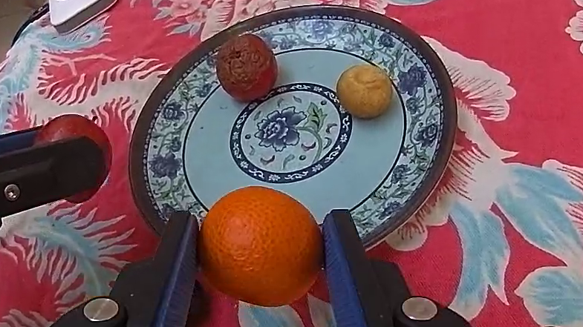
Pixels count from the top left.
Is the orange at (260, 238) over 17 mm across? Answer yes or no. yes
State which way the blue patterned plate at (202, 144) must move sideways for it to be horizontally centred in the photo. right
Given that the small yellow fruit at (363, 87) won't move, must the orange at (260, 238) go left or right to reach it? right
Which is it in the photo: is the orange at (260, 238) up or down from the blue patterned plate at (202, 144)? down
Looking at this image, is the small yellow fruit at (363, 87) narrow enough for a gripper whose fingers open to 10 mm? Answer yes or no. no
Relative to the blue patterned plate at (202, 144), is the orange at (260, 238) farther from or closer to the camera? closer
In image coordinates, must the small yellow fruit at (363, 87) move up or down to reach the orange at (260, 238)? down
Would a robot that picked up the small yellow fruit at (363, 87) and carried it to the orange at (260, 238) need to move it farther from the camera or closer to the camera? closer
